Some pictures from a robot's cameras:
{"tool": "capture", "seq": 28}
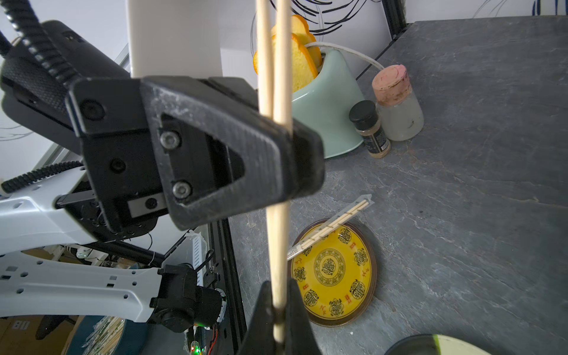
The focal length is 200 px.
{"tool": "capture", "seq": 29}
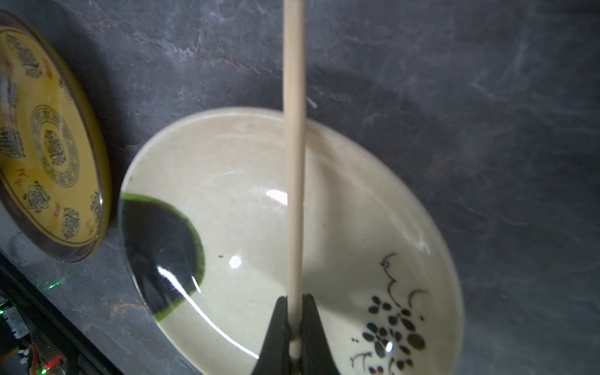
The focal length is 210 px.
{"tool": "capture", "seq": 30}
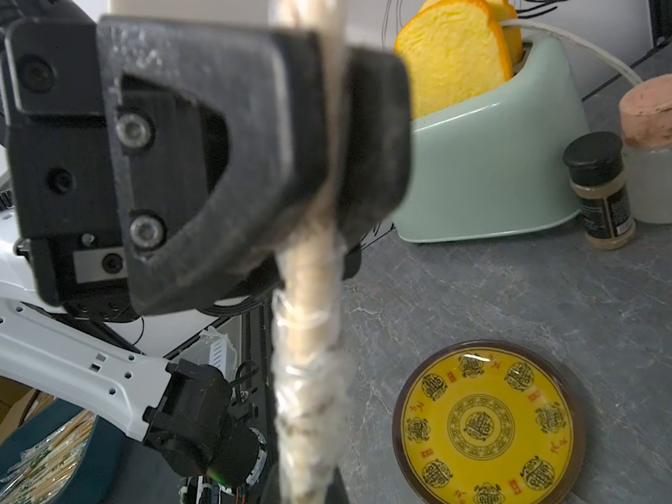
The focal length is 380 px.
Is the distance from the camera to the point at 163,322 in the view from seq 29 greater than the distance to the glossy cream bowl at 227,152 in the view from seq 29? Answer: yes
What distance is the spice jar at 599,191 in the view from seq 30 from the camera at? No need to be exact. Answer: 14 inches
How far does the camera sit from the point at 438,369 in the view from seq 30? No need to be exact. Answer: 15 inches
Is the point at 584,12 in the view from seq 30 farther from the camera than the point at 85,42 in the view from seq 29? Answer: yes
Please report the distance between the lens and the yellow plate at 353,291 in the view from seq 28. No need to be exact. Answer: 11 inches
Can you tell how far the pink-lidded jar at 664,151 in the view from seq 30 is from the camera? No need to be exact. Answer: 14 inches
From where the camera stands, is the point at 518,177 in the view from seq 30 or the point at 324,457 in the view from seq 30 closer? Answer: the point at 324,457 in the view from seq 30
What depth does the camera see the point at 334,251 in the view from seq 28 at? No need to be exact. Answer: 13 inches
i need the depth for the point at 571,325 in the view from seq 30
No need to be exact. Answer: 14 inches
